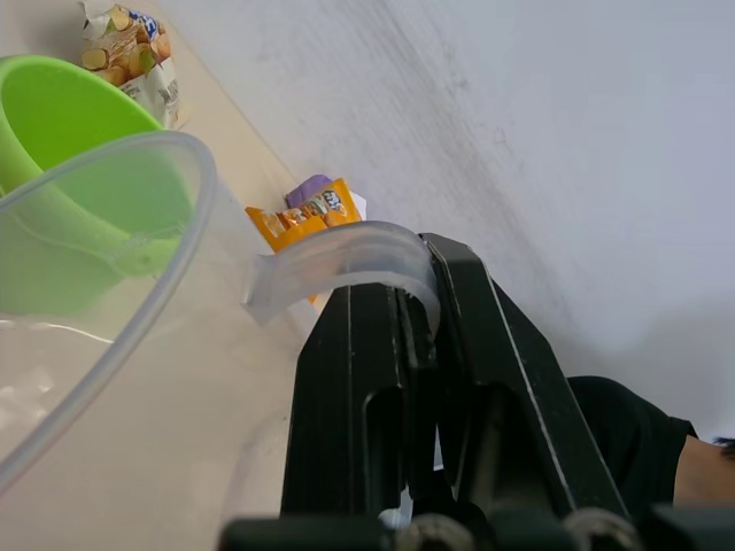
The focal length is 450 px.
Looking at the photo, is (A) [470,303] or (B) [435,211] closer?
(A) [470,303]

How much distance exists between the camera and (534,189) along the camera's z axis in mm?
685

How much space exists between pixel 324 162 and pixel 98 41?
1.132ft

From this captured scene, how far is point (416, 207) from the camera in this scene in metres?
0.70

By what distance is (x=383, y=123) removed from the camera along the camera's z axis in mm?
650

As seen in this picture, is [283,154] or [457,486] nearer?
[457,486]

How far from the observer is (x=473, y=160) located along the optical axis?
66.9 cm

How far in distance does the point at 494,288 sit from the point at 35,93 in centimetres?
25.0

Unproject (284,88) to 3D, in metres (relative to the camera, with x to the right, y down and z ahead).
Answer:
(-0.118, -0.257, 0.629)

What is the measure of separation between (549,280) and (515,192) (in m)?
0.17

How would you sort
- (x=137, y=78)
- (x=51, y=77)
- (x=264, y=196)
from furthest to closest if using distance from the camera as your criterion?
1. (x=264, y=196)
2. (x=137, y=78)
3. (x=51, y=77)

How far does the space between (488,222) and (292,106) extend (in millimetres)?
345

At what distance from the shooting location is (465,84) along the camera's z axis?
61.9 cm

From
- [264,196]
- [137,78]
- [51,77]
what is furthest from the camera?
[264,196]

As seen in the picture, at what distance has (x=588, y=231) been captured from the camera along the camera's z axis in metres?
0.71

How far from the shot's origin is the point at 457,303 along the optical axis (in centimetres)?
6.6

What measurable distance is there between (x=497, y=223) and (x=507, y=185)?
0.202ft

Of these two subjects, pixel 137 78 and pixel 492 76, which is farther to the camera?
pixel 492 76

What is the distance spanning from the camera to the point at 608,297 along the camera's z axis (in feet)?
2.53

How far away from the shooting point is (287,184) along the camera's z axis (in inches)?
26.17

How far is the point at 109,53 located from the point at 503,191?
1.748 feet

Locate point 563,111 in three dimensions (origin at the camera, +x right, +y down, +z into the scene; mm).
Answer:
(275, -226, 629)

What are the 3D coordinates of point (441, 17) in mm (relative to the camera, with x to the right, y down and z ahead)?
(96, -333, 583)
